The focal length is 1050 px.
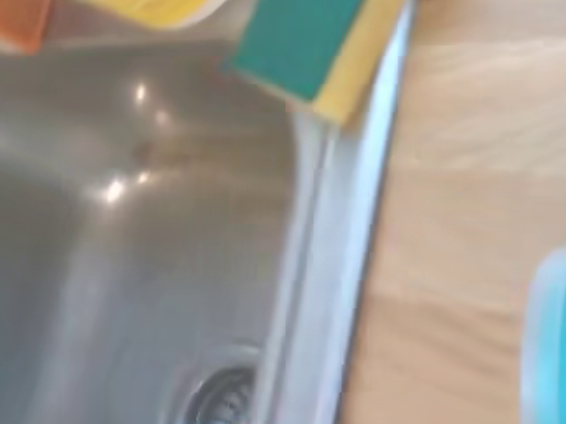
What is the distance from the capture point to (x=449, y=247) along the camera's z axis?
1.282 feet

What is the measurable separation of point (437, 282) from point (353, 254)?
1.45 inches

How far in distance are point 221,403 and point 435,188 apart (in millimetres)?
329

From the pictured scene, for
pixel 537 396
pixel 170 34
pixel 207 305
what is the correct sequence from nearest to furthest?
pixel 537 396, pixel 170 34, pixel 207 305

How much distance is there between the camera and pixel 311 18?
1.351 feet

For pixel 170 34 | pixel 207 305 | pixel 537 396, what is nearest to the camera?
pixel 537 396

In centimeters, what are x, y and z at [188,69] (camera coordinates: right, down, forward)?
(-5.1, -7.6, 55.8)

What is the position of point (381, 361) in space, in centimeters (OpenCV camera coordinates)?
(3.7, 5.7, 40.1)

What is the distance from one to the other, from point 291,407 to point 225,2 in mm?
193

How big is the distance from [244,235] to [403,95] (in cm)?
29.4

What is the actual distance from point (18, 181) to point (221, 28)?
29.3 centimetres

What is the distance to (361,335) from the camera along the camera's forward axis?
40.9cm

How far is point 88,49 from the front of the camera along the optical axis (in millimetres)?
559

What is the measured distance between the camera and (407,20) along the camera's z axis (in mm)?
421

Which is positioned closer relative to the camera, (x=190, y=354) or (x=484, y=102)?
(x=484, y=102)

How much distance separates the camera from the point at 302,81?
410mm

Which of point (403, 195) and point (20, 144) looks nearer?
point (403, 195)

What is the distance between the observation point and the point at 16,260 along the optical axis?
741mm

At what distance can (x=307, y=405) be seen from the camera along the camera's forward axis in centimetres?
40.7

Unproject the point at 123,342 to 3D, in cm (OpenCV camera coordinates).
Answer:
(-11.2, 9.1, 74.8)

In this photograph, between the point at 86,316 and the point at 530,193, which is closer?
the point at 530,193

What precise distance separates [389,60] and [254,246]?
28.7 cm

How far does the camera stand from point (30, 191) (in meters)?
0.74
